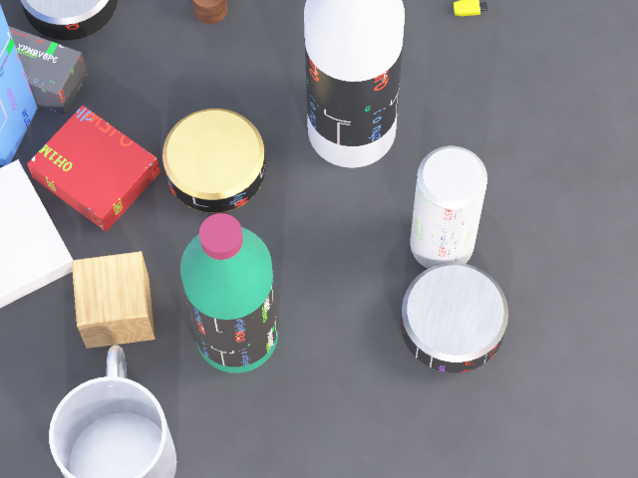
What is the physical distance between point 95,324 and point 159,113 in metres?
0.224

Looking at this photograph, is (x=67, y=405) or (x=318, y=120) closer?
(x=67, y=405)

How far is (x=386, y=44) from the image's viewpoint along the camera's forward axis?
1.196 m

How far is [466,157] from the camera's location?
1219 mm

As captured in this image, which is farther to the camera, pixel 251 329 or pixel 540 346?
pixel 540 346

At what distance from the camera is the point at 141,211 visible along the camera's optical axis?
135.1 centimetres

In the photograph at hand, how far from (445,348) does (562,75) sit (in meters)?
0.290

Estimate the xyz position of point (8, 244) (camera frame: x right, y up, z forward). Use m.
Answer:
(-0.255, -0.004, 1.317)

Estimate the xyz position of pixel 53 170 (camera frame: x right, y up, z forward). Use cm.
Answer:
(-22.1, 5.7, 133.5)

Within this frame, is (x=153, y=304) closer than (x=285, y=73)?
Yes

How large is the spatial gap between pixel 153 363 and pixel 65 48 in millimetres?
287

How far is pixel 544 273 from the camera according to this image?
1325 mm

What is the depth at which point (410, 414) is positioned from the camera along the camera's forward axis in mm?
1277

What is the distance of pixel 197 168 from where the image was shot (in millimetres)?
1327

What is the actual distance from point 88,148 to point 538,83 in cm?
39.3

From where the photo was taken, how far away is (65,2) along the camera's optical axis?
1393 mm

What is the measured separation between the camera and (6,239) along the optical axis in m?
1.319
